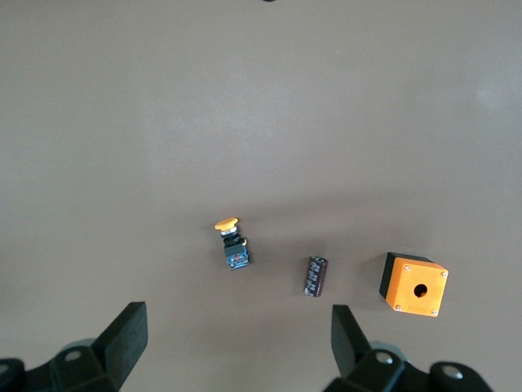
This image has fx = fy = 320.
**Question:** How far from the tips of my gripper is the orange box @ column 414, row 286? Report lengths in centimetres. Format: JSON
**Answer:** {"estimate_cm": 40.9}

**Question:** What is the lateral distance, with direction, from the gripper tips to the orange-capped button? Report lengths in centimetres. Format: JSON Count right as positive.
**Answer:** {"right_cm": -3.6}

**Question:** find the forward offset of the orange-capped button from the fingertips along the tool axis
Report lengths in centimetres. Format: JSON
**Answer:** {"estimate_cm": 34.3}

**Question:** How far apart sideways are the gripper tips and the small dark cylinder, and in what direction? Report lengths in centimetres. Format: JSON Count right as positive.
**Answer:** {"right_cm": 10.1}

